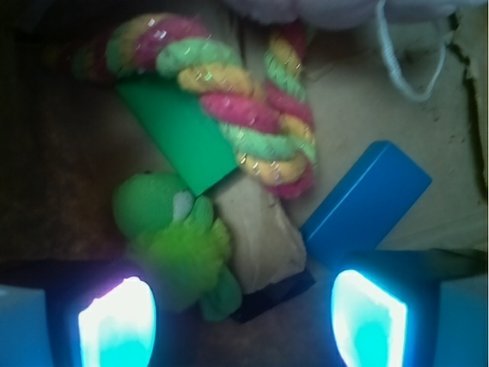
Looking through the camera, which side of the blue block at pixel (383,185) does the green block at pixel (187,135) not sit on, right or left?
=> right
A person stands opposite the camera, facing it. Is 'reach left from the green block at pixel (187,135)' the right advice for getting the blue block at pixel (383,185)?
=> yes
